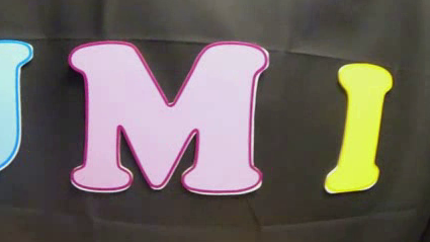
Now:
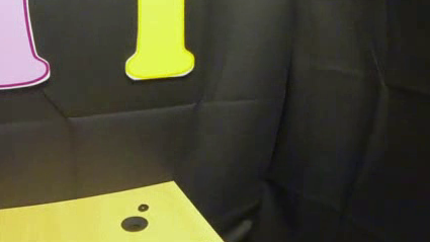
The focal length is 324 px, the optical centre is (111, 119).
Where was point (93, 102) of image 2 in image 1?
[288, 213]
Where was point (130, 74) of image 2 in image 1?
[327, 188]
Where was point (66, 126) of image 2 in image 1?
[259, 234]
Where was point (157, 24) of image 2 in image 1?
[357, 139]
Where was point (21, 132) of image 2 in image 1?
[214, 237]
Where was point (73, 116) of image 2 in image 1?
[268, 225]
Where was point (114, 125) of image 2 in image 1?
[301, 234]
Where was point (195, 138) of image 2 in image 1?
out of view
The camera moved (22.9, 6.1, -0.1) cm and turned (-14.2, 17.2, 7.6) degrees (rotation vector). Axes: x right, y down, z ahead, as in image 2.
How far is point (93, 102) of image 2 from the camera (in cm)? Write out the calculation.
Match in image 1: (288, 213)
Lens distortion: too large to triangulate
Depth by eye ≈ 67.6 cm
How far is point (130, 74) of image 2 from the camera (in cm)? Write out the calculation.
Match in image 1: (327, 188)
Lens distortion: too large to triangulate
Depth by eye ≈ 66.7 cm
